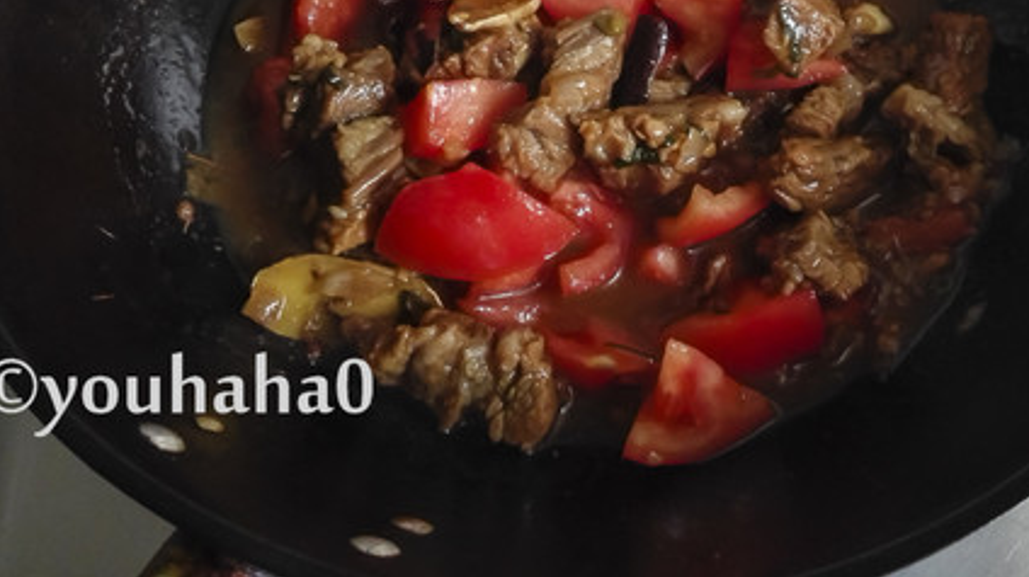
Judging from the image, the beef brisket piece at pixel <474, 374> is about 4.5 cm long.
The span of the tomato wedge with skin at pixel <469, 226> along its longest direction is 4.7 cm.
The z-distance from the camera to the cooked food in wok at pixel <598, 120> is 48.1 cm.
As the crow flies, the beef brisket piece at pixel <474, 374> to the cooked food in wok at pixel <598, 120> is 7.2 cm.
